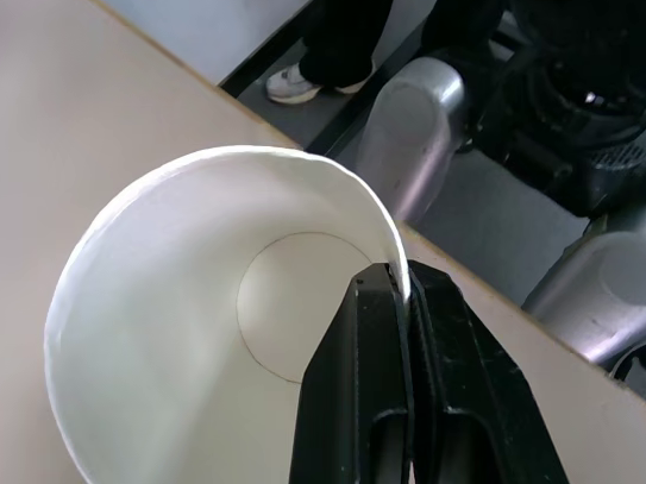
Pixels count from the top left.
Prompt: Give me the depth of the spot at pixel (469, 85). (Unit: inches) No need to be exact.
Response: ~16 inches

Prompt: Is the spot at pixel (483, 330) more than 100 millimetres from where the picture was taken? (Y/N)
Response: N

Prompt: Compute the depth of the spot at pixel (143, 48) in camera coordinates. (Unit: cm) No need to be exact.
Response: ~34 centimetres

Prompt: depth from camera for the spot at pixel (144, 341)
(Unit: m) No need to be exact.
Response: ~0.12 metres

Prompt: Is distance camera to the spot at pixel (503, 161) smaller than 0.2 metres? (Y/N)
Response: N

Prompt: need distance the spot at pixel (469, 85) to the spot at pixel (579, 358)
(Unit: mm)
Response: ~266 millimetres

